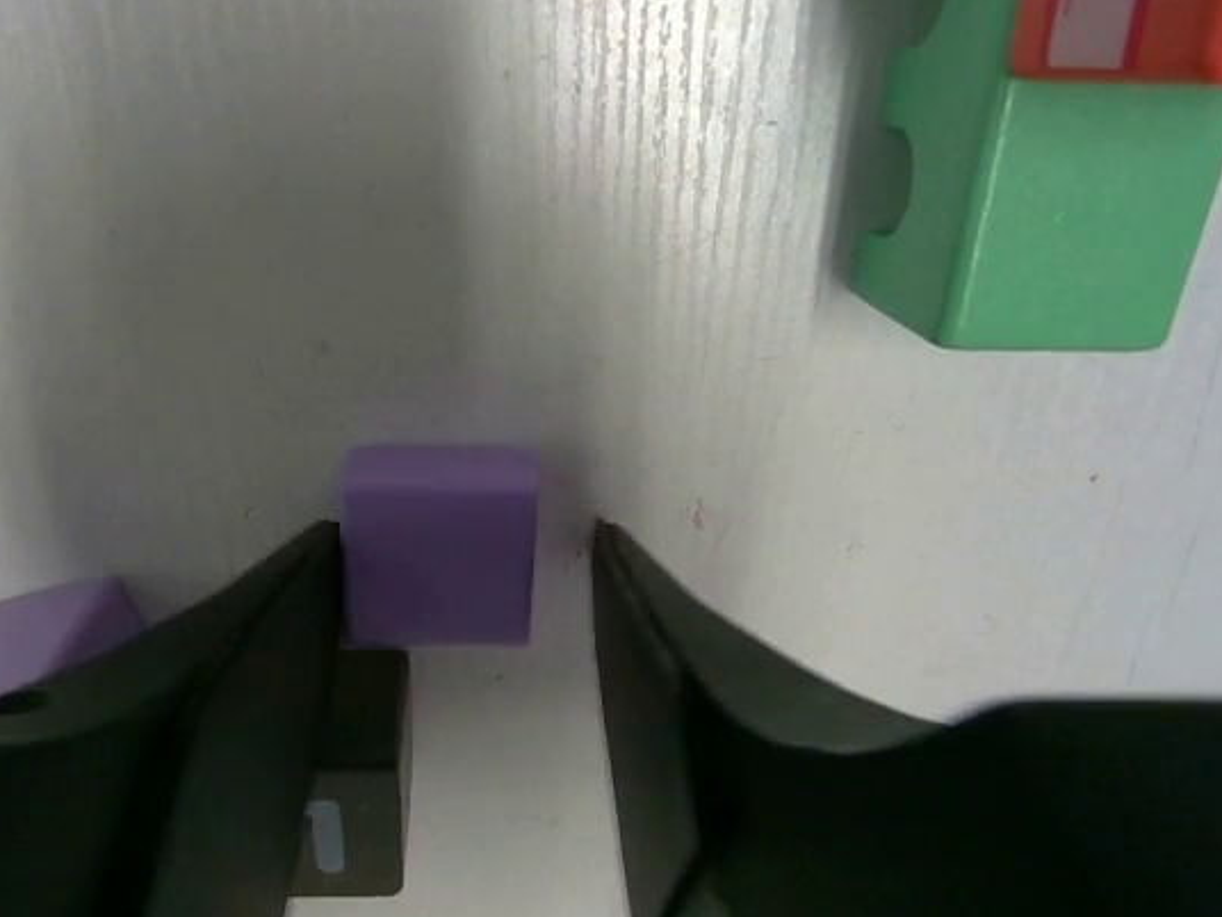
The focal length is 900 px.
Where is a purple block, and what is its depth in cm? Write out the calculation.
Pixel: (436, 516)
Opposite edges: (438, 645), (441, 449)
Size in the image = sqrt((441 - 438)^2 + (645 - 449)^2) = 196 px
Physical size: about 3.0 cm
Distance from the camera = focal length * physical size / size in the image = 900 * 3.0 / 196 = 13.8 cm
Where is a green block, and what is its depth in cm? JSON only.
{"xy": [1047, 236], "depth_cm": 10.4}
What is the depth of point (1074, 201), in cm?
10.2
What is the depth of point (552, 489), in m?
0.147
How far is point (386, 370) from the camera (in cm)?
13.8
